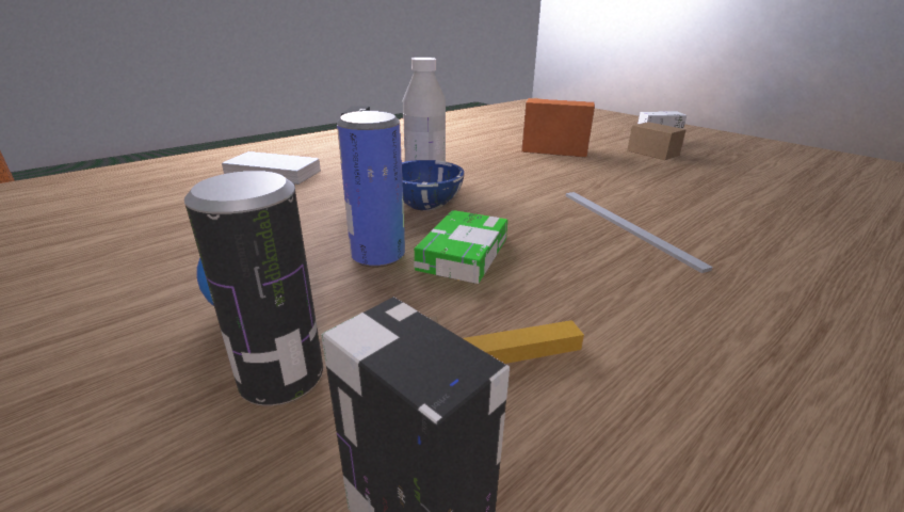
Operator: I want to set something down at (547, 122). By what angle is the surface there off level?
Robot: Roughly 90°
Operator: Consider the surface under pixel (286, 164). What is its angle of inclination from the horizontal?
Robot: Roughly 2°
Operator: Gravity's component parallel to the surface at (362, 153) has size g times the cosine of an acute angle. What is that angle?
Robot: Roughly 0°
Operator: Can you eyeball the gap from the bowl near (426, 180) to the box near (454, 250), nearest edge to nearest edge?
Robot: Roughly 1.5 in
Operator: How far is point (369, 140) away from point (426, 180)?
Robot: Roughly 8.9 in
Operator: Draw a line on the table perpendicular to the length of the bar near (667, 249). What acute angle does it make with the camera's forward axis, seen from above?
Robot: Roughly 67°
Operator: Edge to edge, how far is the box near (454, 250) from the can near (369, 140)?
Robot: Roughly 0.7 in
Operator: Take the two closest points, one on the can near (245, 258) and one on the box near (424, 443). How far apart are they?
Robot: Roughly 3.1 in
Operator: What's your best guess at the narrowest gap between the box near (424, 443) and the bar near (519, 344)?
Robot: Roughly 3.0 in
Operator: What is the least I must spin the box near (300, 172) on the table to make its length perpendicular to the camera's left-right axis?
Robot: Roughly 76°
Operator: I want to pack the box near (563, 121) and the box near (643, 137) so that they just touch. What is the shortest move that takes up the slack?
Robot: Roughly 2.9 in
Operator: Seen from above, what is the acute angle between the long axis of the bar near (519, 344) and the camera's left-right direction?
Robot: Roughly 15°
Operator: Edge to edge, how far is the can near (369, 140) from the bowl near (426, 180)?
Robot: Roughly 2.7 in
